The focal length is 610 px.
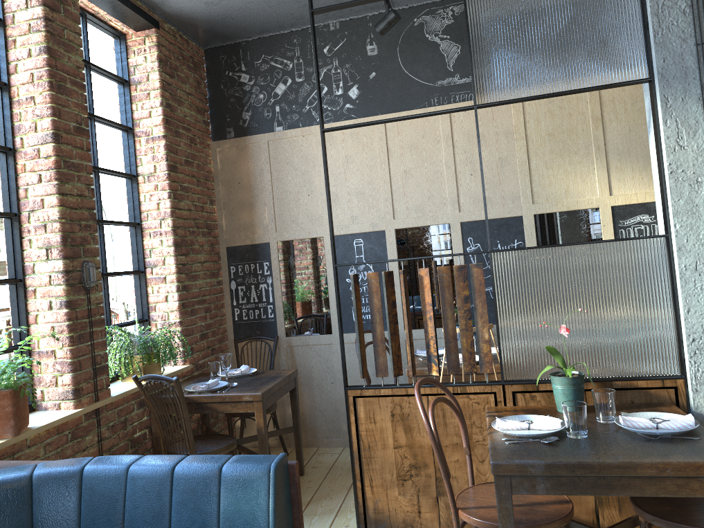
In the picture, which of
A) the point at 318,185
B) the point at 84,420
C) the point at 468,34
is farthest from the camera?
the point at 318,185

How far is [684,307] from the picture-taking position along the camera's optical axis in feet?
8.71

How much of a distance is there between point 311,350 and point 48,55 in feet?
9.29

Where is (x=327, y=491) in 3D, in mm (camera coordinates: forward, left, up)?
(3893, 153, -1436)

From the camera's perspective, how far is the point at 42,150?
2.98 meters

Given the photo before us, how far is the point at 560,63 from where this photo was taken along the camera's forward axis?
2783 millimetres

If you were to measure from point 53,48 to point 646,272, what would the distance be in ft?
9.98

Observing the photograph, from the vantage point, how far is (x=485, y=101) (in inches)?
112

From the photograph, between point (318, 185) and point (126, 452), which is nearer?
point (126, 452)

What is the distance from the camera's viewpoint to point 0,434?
2.48m

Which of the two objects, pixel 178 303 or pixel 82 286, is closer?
pixel 82 286

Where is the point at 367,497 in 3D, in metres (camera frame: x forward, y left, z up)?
(2.96, -0.08, -1.12)

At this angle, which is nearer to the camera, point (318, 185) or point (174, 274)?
point (174, 274)

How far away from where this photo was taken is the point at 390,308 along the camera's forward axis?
2.93 meters

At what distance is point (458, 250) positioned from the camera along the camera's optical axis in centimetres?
459

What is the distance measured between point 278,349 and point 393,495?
6.97ft

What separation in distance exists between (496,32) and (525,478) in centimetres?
191

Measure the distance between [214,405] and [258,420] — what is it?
0.93 feet

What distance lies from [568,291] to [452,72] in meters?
2.37

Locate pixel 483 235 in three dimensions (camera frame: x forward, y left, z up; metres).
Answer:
(4.56, -0.95, 0.21)

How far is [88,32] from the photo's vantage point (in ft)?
12.5

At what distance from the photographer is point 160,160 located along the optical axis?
4169 mm

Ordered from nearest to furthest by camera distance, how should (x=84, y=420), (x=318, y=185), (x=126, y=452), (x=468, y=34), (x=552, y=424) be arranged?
(x=552, y=424) → (x=468, y=34) → (x=84, y=420) → (x=126, y=452) → (x=318, y=185)
